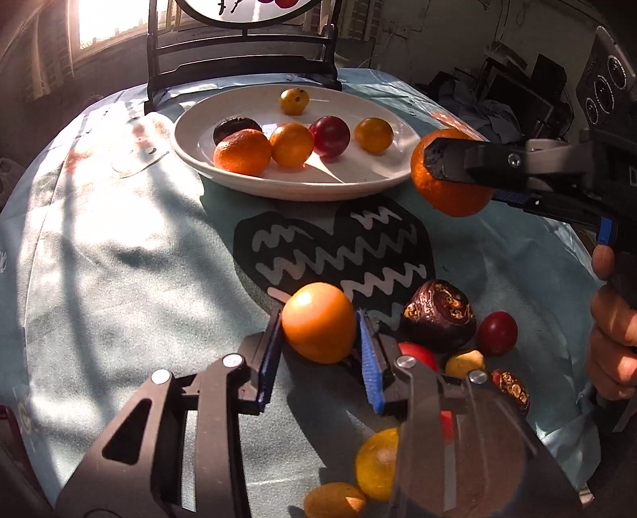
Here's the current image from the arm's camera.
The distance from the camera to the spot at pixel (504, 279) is 169 millimetres.
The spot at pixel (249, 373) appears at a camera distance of 76 millimetres.
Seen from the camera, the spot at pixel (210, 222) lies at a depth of 158 millimetres.
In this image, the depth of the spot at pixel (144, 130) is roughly 230 millimetres.
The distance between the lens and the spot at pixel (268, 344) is 92 millimetres.
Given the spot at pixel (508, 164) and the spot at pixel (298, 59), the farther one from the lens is the spot at pixel (298, 59).
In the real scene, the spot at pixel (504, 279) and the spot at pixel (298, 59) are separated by 495 millimetres, point to point.
